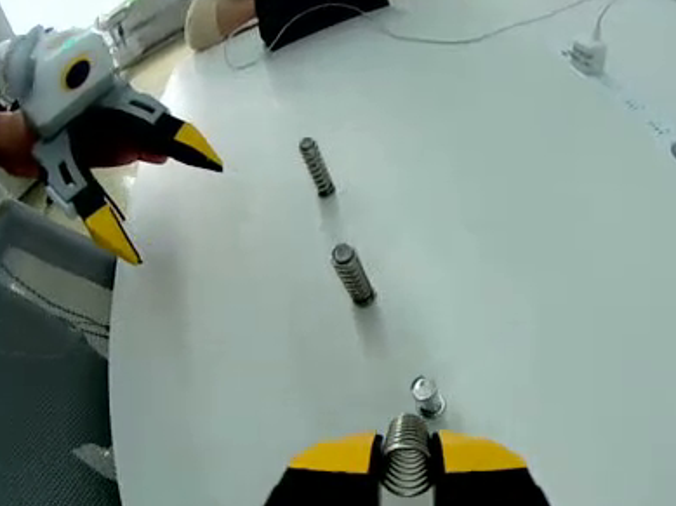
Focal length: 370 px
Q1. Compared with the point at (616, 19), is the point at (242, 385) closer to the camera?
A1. yes

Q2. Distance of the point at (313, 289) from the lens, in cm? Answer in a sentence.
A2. The point at (313, 289) lies at roughly 26.4 cm from the camera.

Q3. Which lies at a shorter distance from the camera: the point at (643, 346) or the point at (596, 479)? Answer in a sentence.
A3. When the point at (643, 346) and the point at (596, 479) are compared by distance to the camera, the closer is the point at (596, 479).

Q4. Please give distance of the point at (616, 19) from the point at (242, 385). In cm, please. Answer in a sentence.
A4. A straight line from the point at (616, 19) to the point at (242, 385) would be 73.7 cm long.

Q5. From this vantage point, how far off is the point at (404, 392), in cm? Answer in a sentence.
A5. The point at (404, 392) sits 20.7 cm from the camera.

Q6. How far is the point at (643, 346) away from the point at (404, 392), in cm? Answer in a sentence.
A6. The distance from the point at (643, 346) to the point at (404, 392) is 16.1 cm.

